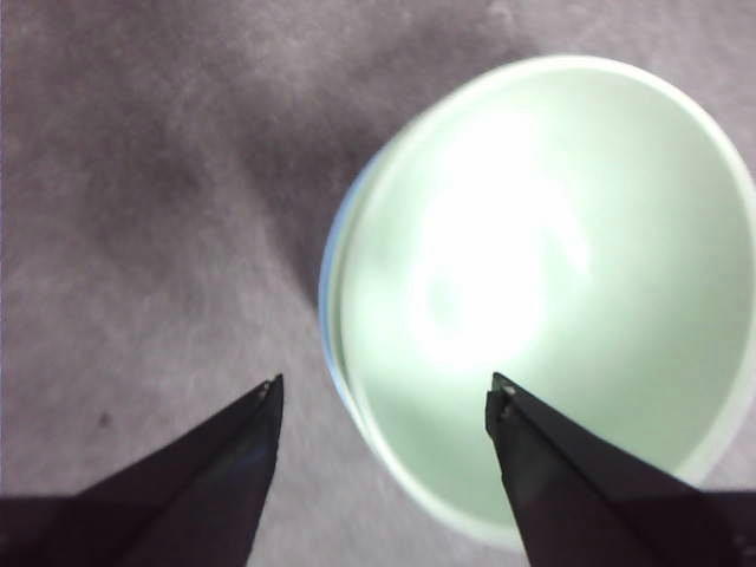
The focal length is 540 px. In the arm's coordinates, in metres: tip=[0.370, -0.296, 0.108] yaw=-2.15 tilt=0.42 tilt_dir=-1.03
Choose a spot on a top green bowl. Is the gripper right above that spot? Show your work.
Top green bowl: at (555, 272)
Spot straight below the gripper: (363, 371)
Error right in the image ≈ 0.093 m
Error up in the image ≈ 0.033 m
Image right, in the arm's axes = (cos(yaw), sin(yaw)) = (cos(-2.15), sin(-2.15)) = (-0.547, -0.837)
Image up, in the arm's axes = (-sin(yaw), cos(yaw)) = (0.837, -0.547)
Move = error right * image right + error up * image up = 0.093 * (-0.547, -0.837) + 0.033 * (0.837, -0.547) = (-0.023, -0.096) m
Target = tip + move = (0.370, -0.296) + (-0.023, -0.096) = (0.347, -0.392) m
Distance to move = sqrt((-0.023)^2 + (-0.096)^2) = 0.099 m
Lined up (within 0.02 m)? 0.099 >= 0.02, so no
